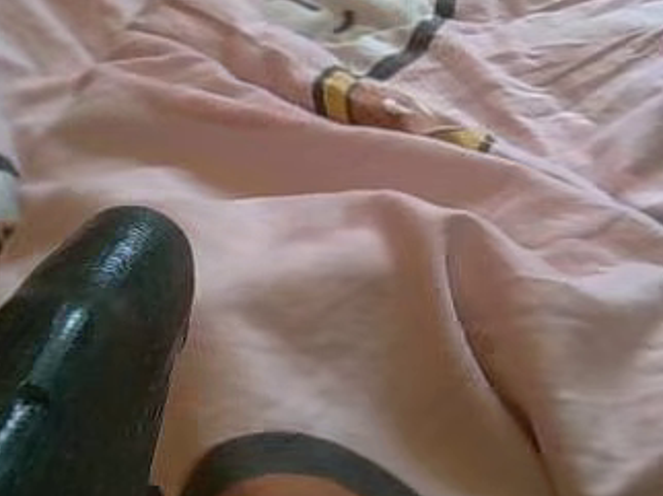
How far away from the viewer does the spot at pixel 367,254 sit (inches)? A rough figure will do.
Approximately 9 in
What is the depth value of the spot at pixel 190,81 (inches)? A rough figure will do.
Approximately 13 in
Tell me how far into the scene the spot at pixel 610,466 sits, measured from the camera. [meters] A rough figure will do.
Approximately 0.19 m
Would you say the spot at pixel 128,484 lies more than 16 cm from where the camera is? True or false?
False
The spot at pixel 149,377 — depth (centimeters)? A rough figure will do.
Approximately 9 cm
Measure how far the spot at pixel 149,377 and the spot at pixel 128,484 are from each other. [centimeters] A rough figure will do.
Approximately 1 cm
